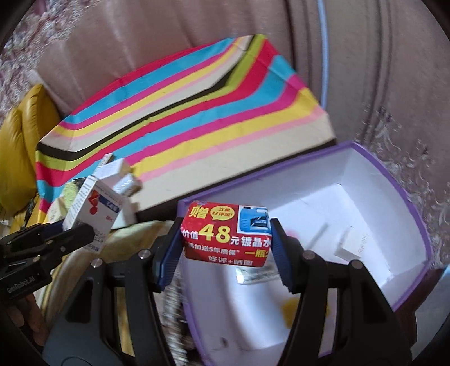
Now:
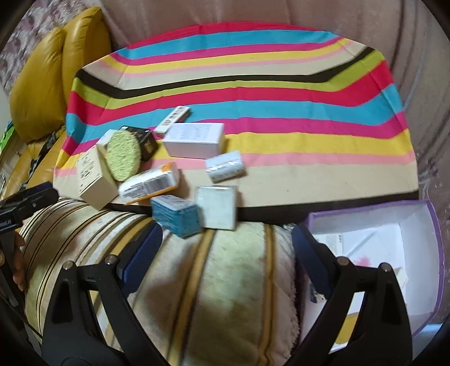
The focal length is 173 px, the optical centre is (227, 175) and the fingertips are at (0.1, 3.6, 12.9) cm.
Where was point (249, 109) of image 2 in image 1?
[154, 138]
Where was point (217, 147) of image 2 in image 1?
[119, 176]
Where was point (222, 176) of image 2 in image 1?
[125, 194]
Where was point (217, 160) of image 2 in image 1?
[118, 184]
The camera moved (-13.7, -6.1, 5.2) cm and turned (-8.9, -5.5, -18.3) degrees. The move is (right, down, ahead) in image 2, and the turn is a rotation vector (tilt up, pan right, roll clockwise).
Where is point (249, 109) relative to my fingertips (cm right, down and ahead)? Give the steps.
Match in image 1: (154, 138)
Lens distortion: too large to triangulate
Estimated depth ≈ 31.1 cm
Right of the camera ≈ 4.3 cm
Down from the camera ≈ -12.4 cm
Offset = (right, down, depth) - fingertips = (4.3, -12.4, 31.1) - (0.1, 3.6, 12.9) = (4.2, -16.0, 18.2) cm
If I closed now, would that point be between the fingertips? no
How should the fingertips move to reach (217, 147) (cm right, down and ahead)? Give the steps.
Match in image 1: (119, 176)
Lens distortion: too large to triangulate
Estimated depth ≈ 22.4 cm
Right of the camera = (x - centre x) * depth / focal length = (217 - 227) * 22.4 / 173 = -1.3 cm
Down from the camera = (y - centre y) * depth / focal length = (147 - 175) * 22.4 / 173 = -3.6 cm
Offset = (right, down, depth) - fingertips = (-1.3, -3.6, 22.4) - (0.1, 3.6, 12.9) = (-1.4, -7.2, 9.5) cm
If I closed now, would that point be between the fingertips? no
